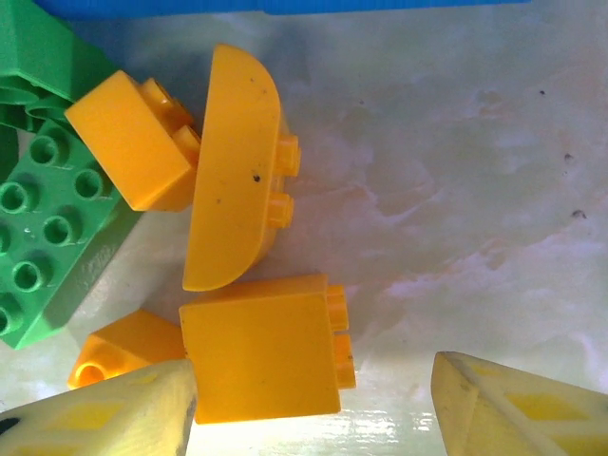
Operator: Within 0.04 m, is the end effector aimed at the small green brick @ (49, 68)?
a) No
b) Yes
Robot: a)
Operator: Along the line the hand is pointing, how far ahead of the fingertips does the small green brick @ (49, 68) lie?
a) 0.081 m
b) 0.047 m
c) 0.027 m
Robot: c)
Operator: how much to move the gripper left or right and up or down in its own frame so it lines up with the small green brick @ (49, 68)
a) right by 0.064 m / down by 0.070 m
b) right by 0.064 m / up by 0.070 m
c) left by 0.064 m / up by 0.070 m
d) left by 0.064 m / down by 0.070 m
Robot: c)
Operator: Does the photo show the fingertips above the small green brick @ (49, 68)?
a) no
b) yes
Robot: a)
